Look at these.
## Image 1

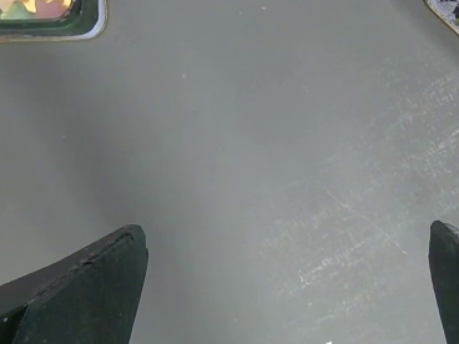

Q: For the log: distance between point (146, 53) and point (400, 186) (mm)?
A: Around 184 mm.
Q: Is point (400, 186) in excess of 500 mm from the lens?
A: no
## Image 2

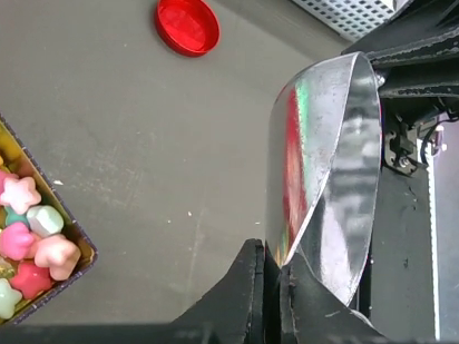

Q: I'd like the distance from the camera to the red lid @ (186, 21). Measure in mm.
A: Its depth is about 437 mm.
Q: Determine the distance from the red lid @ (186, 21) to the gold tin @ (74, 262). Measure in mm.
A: Around 261 mm, point to point.
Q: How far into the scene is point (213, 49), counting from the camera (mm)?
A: 446 mm.
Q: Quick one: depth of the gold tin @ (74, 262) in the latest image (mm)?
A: It's roughly 284 mm from the lens.
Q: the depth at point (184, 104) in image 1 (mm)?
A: 312 mm, roughly.
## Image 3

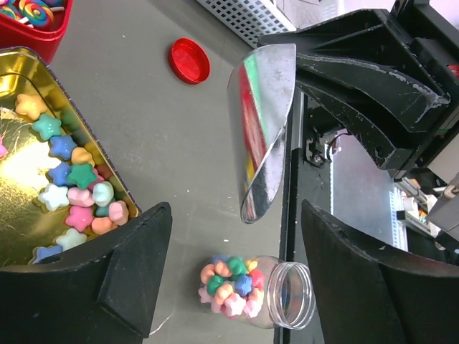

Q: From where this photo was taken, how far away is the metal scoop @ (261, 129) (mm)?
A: It's roughly 124 mm from the lens.
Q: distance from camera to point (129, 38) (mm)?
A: It's roughly 344 mm from the lens.
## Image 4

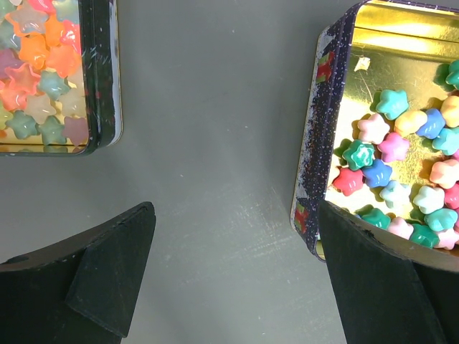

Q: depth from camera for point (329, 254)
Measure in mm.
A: About 130 mm from the camera.
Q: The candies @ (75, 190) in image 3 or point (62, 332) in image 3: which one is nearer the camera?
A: Point (62, 332) in image 3 is nearer the lens.
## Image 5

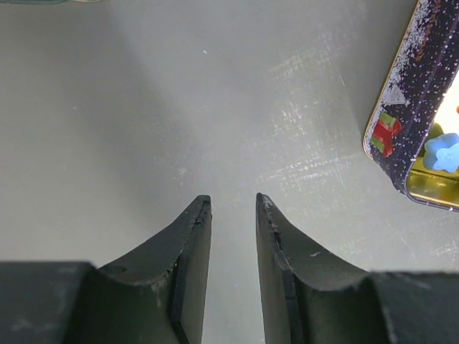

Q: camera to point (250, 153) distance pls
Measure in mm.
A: It's roughly 216 mm from the lens.
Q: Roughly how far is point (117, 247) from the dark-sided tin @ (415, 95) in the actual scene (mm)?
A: The distance is about 207 mm.
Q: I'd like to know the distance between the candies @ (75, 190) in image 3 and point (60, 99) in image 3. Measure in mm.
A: It comes to 81 mm.
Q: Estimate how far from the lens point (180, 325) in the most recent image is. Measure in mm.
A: Estimated at 75 mm.
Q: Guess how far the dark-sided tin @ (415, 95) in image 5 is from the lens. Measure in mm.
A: It's roughly 160 mm from the lens.
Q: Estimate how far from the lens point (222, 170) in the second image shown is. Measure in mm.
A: Maybe 410 mm.
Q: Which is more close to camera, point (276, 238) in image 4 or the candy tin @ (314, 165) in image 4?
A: The candy tin @ (314, 165) in image 4 is closest.
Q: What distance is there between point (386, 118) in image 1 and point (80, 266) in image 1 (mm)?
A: Approximately 247 mm.
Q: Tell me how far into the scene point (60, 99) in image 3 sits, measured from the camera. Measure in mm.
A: Around 241 mm.
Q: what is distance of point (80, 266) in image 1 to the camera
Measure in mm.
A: 112 mm, roughly.
